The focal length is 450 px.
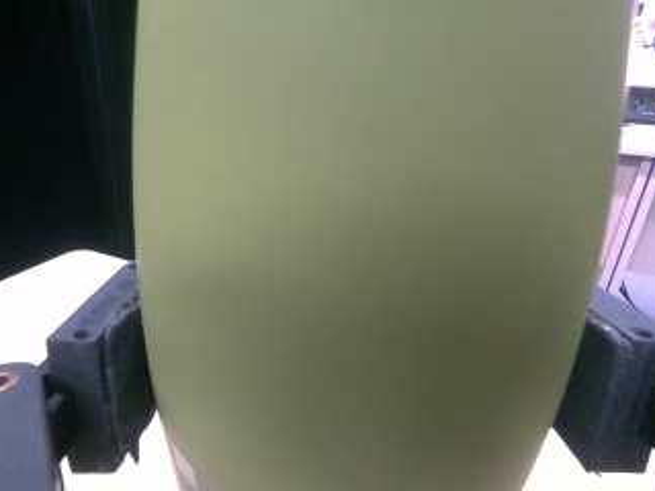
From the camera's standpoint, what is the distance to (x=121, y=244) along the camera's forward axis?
4.802ft

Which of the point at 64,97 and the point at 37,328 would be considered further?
the point at 64,97

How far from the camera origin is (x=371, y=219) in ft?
0.162

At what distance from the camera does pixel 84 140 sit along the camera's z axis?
137.6cm

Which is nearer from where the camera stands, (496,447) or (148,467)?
(496,447)

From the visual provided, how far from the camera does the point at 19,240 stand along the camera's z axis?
1225 mm

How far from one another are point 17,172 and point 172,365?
4.694ft

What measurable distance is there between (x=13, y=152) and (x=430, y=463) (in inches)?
57.04

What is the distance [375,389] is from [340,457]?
13 mm

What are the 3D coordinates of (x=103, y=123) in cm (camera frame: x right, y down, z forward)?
(-70.2, -38.2, 134.2)

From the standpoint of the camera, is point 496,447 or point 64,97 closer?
point 496,447

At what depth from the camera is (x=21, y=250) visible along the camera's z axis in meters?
1.235

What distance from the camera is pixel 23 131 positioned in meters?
1.191

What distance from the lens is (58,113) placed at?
4.201ft

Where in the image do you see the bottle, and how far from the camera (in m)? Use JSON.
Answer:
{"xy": [377, 224], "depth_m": 0.050}

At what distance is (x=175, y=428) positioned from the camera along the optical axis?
0.229 feet

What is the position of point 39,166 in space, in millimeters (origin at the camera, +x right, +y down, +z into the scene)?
(-850, -233, 1251)

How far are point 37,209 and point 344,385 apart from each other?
149.3 cm
